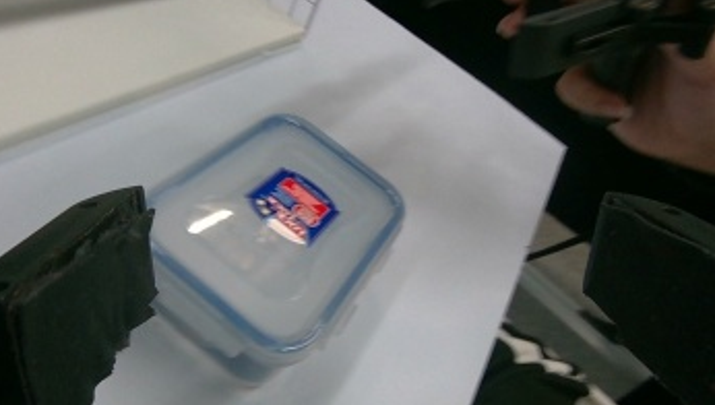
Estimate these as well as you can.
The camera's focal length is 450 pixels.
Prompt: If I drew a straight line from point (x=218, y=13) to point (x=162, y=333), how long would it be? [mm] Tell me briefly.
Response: Approximately 263 millimetres.

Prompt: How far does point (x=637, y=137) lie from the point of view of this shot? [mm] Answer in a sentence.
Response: It's roughly 281 millimetres from the lens.

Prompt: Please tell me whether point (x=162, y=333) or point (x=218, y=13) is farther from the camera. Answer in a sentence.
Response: Point (x=218, y=13) is the more distant one.

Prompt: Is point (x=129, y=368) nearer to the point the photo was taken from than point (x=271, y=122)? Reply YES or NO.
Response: YES

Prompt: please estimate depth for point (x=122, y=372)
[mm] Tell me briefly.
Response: Roughly 178 millimetres from the viewpoint.

